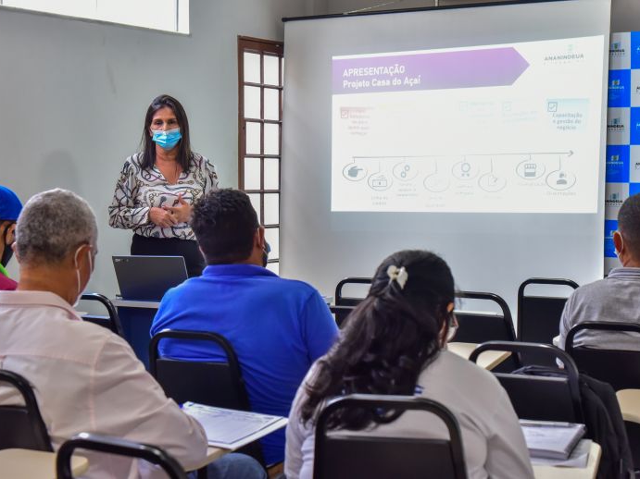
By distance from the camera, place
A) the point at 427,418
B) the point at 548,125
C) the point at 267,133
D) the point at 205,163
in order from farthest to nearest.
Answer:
1. the point at 267,133
2. the point at 548,125
3. the point at 205,163
4. the point at 427,418

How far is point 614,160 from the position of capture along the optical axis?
525cm

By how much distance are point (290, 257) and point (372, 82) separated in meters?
1.45

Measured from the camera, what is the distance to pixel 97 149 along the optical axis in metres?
4.99

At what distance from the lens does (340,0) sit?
265 inches

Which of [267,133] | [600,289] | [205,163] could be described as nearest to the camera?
[600,289]

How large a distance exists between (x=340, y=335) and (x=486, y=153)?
161 inches

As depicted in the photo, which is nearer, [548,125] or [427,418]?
[427,418]

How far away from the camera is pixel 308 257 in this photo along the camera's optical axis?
6.05 metres

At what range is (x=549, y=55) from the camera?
527 cm

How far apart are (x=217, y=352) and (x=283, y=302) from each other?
238 mm

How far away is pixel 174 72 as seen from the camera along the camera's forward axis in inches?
218

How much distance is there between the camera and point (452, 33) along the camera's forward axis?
555cm

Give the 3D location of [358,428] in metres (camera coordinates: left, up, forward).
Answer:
(-0.07, -0.34, 1.44)

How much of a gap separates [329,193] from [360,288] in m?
0.74

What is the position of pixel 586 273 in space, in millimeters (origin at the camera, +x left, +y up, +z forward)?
(-1738, -220, 5236)

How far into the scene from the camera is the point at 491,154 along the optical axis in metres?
5.41

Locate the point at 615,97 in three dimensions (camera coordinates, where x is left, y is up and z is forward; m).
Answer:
(-1.92, 0.92, 5.23)

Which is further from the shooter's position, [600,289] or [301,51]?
[301,51]

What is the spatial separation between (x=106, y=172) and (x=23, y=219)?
11.2 ft

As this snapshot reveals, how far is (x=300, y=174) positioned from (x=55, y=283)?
4404 mm

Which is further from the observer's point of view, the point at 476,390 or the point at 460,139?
the point at 460,139

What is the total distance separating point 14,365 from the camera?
158cm
